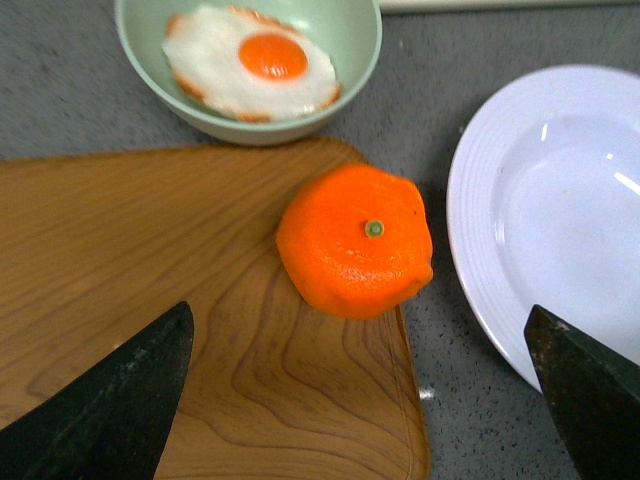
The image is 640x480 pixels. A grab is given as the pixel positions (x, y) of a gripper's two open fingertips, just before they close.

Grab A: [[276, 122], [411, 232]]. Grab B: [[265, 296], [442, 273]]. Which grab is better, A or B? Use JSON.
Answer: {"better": "B", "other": "finger_hits_object"}

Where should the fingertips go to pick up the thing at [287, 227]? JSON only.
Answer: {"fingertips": [[278, 187], [421, 311]]}

